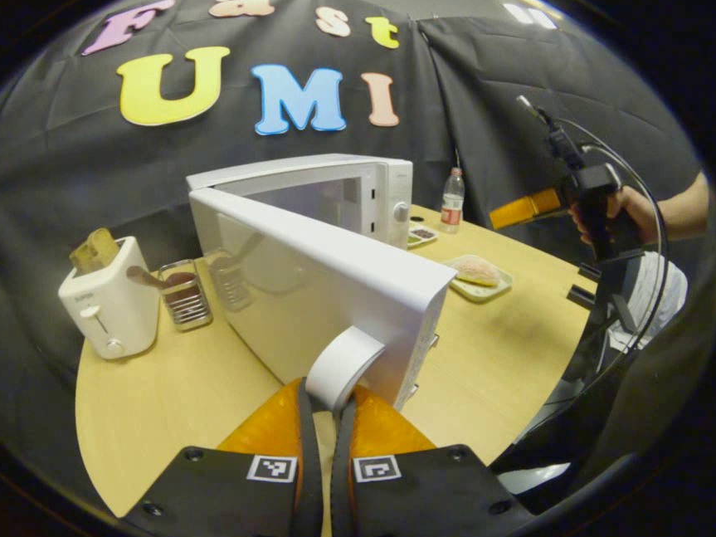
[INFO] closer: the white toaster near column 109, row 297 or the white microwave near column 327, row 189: the white toaster
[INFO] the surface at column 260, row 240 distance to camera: 16.9 centimetres
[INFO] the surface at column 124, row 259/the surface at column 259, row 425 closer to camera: the surface at column 259, row 425
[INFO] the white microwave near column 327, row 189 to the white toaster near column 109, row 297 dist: 47.7 centimetres
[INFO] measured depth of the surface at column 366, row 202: 53.7 centimetres
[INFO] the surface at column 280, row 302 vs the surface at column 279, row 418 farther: the surface at column 280, row 302
